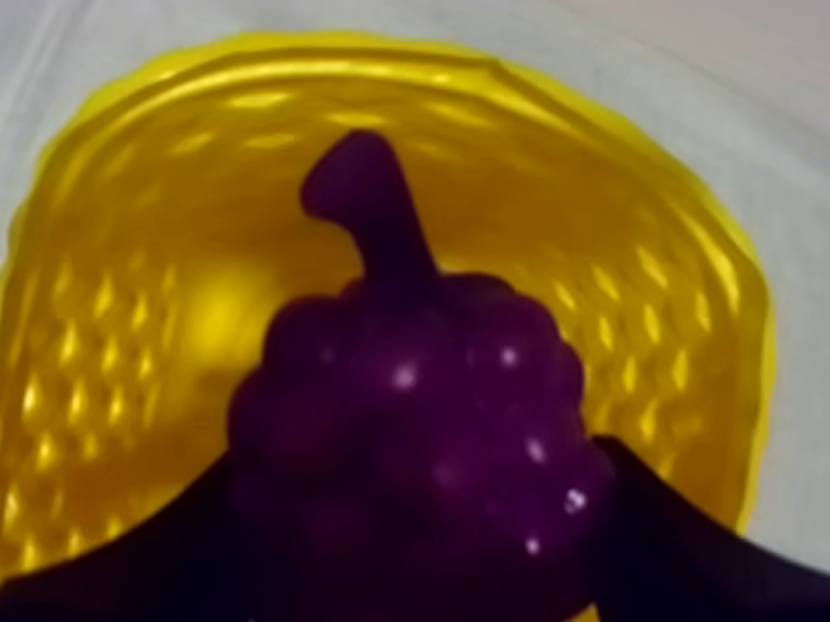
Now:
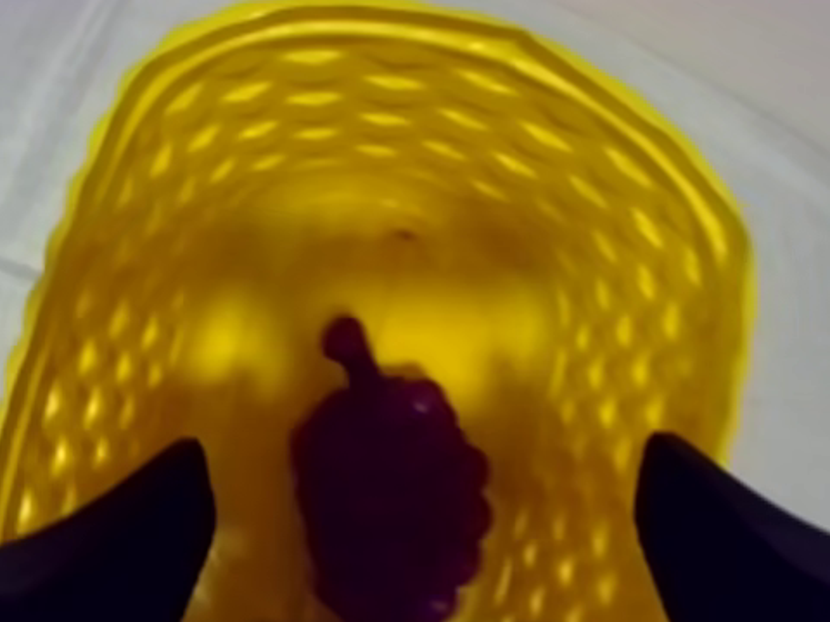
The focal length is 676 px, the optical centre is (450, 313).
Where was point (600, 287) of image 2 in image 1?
[601, 325]
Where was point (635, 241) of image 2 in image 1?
[638, 278]
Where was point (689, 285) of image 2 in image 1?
[698, 328]
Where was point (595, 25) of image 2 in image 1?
[585, 20]
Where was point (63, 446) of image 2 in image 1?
[30, 549]
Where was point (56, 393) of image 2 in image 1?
[15, 498]
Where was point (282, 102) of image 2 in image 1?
[235, 148]
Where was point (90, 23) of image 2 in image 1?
[39, 52]
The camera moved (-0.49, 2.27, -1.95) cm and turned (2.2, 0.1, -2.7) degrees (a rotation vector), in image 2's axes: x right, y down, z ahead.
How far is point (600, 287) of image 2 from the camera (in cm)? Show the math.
In image 1: (601, 325)
Lens distortion: small
With the camera's turn undone = (601, 325) rotated by (-2.2, -0.1, 2.7) degrees = (599, 358)
Parallax in y = 358 - 287 = 71 px
Pixels from centre = 358 - 313 = 45 px
Depth = (focal length × move down - pixels from centre × move ahead) / parallax = (676 × 2.27 - 45 × (-1.95)) / 71 = (1534.52 - (-87.75)) / 71 = 1622.27 / 71 = 22.8 cm
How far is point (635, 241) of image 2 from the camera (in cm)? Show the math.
In image 1: (638, 278)
Lens distortion: small
With the camera's turn undone = (638, 278) rotated by (-2.2, -0.1, 2.7) degrees = (637, 313)
Parallax in y = 313 - 241 = 72 px
Pixels from centre = 313 - 313 = 0 px
Depth = (focal length × move down - pixels from centre × move ahead) / parallax = (676 × 2.27 - 0 × (-1.95)) / 72 = (1534.52 - 0) / 72 = 1534.52 / 72 = 21.3 cm
